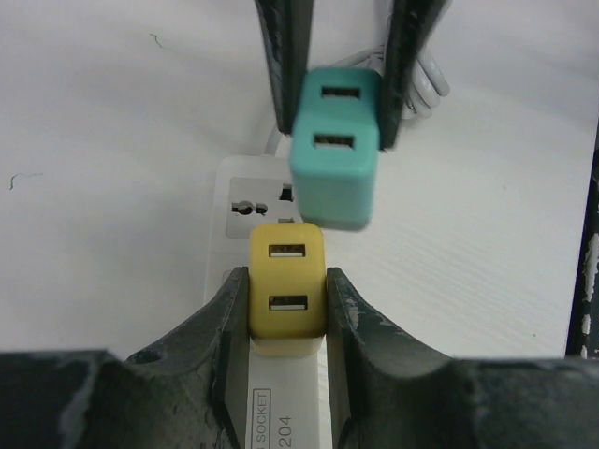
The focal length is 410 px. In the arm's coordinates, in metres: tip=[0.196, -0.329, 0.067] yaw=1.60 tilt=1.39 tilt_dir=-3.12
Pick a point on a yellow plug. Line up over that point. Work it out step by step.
Yellow plug: pixel (287, 294)
Where the gripper would land: (291, 276)
Gap right in the picture: about -0.002 m
Gap up in the picture: about -0.012 m
Picture right, in the arm's axes = (cos(yaw), sin(yaw)) = (cos(1.60), sin(1.60)) = (-0.029, 1.000)
Picture up, in the arm's axes = (-sin(yaw), cos(yaw)) = (-1.000, -0.029)
Move = gap right * picture right + gap up * picture up = -0.002 * (-0.029, 1.000) + (-0.012) * (-1.000, -0.029) = (0.012, -0.002) m
Target = tip + move = (0.196, -0.329) + (0.012, -0.002) = (0.208, -0.331) m
Distance to move = sqrt(0.012^2 + (-0.002)^2) = 0.012 m
Already lined up (within 0.02 m)? 0.012 < 0.02, so yes
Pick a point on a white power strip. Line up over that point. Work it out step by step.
White power strip: pixel (255, 201)
Where the gripper would land: (291, 276)
Gap right in the picture: about -0.017 m
Gap up in the picture: about 0.050 m
Picture right, in the arm's axes = (cos(yaw), sin(yaw)) = (cos(1.60), sin(1.60)) = (-0.029, 1.000)
Picture up, in the arm's axes = (-sin(yaw), cos(yaw)) = (-1.000, -0.029)
Move = gap right * picture right + gap up * picture up = -0.017 * (-0.029, 1.000) + 0.050 * (-1.000, -0.029) = (-0.050, -0.018) m
Target = tip + move = (0.196, -0.329) + (-0.050, -0.018) = (0.146, -0.347) m
Distance to move = sqrt((-0.050)^2 + (-0.018)^2) = 0.053 m
Already lined up (within 0.02 m)? 0.053 >= 0.02, so no
